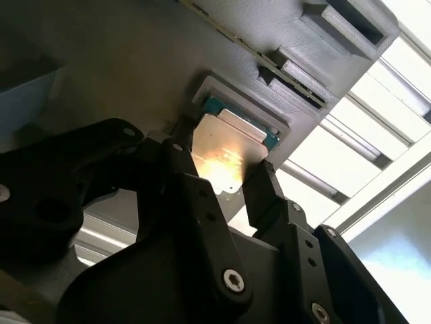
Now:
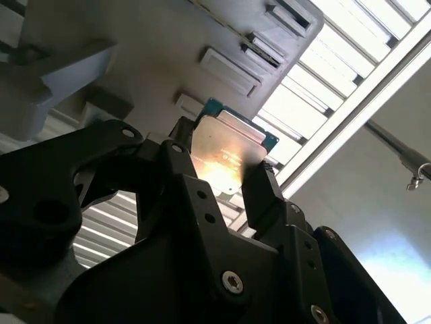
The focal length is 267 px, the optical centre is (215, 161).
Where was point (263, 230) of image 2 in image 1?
on the gripper
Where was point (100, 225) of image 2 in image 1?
hidden
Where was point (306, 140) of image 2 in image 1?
[348, 198]
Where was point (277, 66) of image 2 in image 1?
[320, 106]
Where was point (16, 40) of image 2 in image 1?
out of view
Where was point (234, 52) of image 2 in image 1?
[248, 80]
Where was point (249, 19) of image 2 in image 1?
[274, 29]
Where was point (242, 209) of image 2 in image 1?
hidden
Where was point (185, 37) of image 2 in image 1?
[170, 57]
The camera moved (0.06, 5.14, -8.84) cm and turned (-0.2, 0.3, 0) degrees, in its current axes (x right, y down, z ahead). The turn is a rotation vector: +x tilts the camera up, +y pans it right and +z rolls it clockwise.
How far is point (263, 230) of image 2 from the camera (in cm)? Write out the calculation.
Match in image 1: it moves with the camera, so can't triangulate
Depth ≈ 11.6 cm
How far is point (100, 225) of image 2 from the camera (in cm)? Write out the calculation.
Match in image 1: hidden, so can't triangulate
Depth ≈ 35.9 cm
